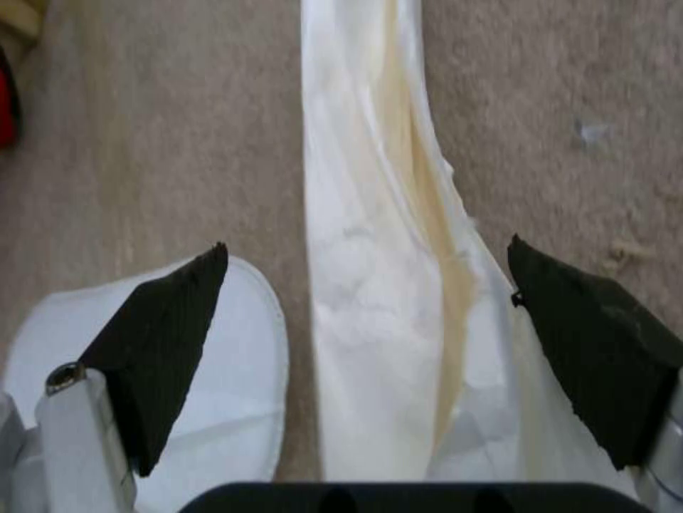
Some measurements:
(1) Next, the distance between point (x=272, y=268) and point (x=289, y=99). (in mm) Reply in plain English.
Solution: About 76 millimeters.
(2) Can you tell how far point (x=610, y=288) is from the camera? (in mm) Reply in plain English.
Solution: It's about 88 millimeters away.
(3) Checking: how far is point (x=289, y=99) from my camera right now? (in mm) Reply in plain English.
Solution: Roughly 204 millimeters.
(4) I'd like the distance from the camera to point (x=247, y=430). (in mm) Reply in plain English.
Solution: 164 millimeters.
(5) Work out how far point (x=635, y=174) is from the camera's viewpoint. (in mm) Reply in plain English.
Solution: About 119 millimeters from the camera.
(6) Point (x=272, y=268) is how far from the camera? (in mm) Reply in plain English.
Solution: Roughly 184 millimeters from the viewpoint.
